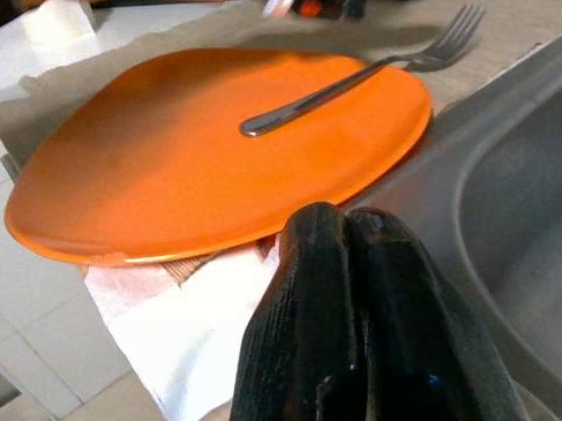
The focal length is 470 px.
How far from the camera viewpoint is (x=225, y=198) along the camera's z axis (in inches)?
9.10

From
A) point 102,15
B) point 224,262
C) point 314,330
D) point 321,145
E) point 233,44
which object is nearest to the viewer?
point 314,330

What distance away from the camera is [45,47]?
510mm

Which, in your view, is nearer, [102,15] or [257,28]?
[257,28]

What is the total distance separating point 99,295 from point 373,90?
7.56 inches

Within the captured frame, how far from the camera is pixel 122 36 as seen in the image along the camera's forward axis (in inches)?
19.77

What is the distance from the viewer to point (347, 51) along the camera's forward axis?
358mm

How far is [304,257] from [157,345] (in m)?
0.128

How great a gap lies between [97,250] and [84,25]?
42.1 centimetres

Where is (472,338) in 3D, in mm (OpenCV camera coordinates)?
(27, 18, 64)

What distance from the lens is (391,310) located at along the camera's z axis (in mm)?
65

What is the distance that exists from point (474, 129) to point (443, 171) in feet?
0.148

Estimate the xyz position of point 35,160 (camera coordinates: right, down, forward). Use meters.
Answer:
(-0.144, -0.029, 0.274)

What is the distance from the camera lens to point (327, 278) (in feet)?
0.230

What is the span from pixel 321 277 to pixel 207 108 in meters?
0.254

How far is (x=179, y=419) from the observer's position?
0.162 m

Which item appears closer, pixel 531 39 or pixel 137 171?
pixel 137 171

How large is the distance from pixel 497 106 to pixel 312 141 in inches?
4.68

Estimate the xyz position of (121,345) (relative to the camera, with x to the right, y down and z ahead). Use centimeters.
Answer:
(-6.3, 5.3, 18.8)

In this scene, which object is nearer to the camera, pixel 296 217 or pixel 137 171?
pixel 296 217

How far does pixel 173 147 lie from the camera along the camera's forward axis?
27.7cm

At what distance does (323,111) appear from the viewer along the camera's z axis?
11.00 inches

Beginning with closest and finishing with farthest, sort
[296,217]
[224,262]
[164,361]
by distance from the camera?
[296,217] < [164,361] < [224,262]
